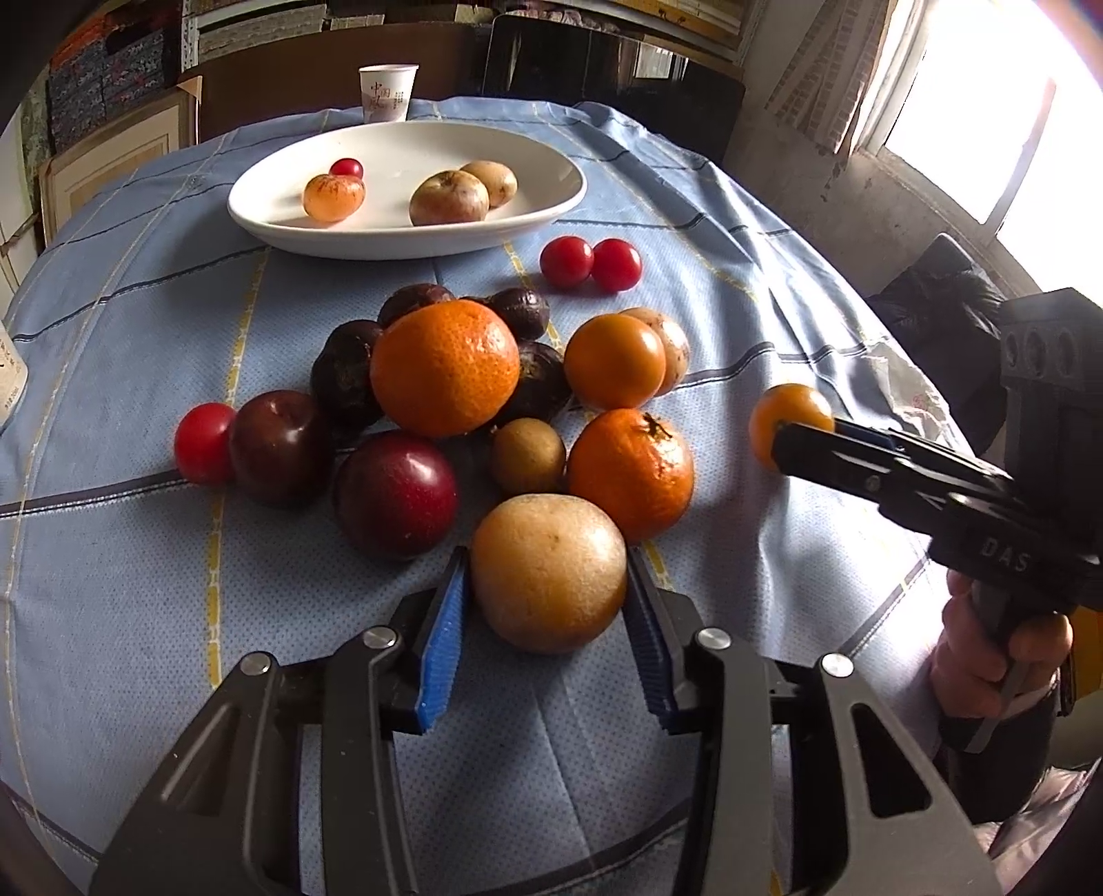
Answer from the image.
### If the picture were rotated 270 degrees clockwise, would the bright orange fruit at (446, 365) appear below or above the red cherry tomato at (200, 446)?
above

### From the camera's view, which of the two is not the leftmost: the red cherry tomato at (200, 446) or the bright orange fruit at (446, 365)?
the bright orange fruit

